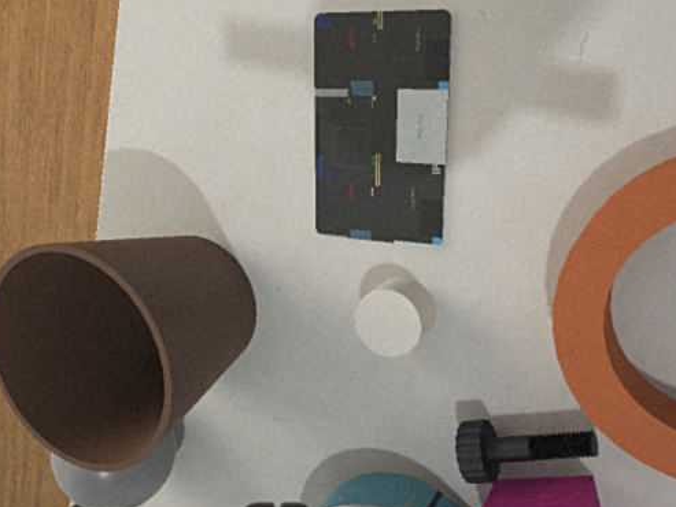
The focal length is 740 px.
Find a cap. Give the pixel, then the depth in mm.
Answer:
[395,317], 277 mm

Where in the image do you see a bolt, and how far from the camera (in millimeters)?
[495,450], 274 millimeters

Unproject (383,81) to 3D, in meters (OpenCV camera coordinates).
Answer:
(0.017, -0.064, 0.277)

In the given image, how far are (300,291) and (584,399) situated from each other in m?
0.12

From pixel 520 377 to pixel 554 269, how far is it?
0.148ft

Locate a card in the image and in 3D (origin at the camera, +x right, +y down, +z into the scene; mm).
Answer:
(381,124), at (17, -49, 281)

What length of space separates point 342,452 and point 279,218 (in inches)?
4.24

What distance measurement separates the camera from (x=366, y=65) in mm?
278

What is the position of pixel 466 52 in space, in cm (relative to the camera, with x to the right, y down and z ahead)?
(4.5, -7.1, 26.2)

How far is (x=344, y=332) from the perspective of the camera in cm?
30.9

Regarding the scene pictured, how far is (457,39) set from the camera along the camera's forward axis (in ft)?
0.86

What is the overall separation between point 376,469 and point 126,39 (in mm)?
216

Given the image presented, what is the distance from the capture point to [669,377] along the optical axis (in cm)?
25.7

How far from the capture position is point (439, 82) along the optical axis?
10.55 inches

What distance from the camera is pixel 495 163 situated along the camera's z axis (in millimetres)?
267

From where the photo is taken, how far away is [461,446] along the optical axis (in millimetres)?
274

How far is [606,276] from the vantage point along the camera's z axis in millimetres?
235

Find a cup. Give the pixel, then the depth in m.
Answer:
[103, 344], 0.327 m
